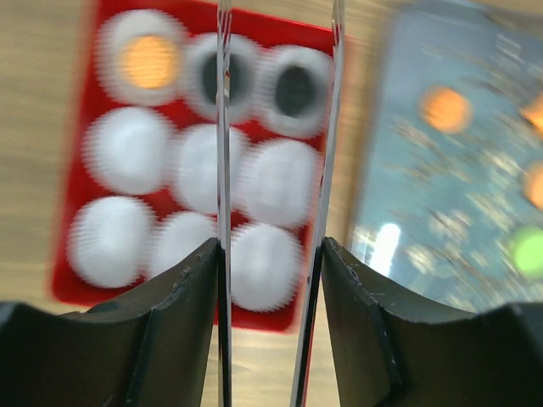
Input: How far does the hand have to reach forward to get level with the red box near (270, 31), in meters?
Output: 0.214 meters
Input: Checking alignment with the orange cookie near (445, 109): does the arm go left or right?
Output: Right
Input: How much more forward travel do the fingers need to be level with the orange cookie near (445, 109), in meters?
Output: 0.190 meters
